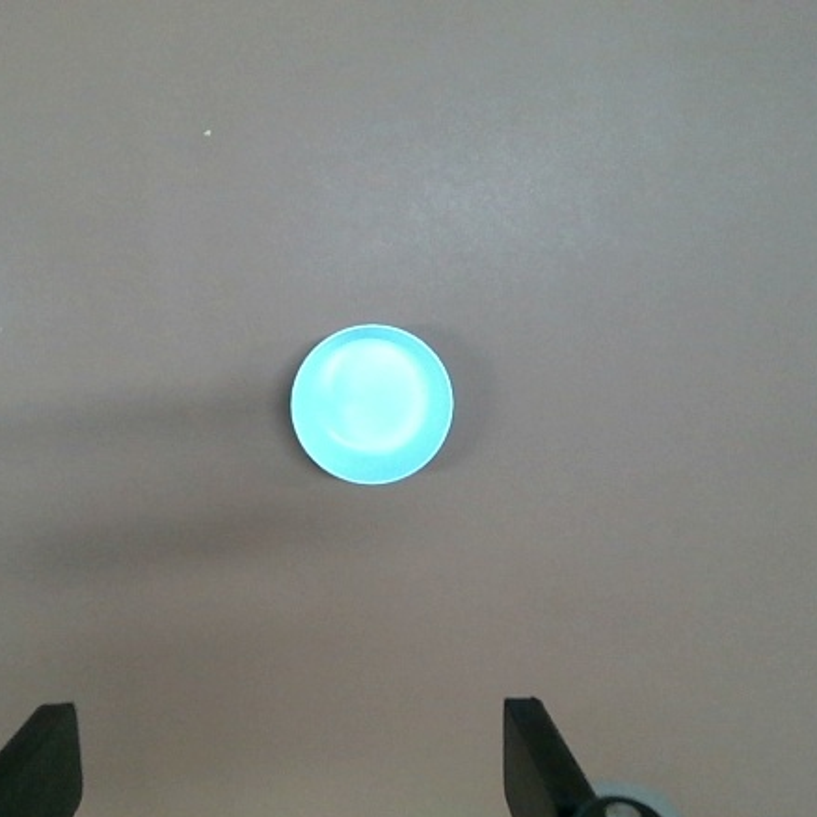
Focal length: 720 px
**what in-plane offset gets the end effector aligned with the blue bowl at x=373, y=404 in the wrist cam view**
right 4.1 centimeters, then up 4.7 centimeters

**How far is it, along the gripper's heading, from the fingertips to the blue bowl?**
42.0 centimeters

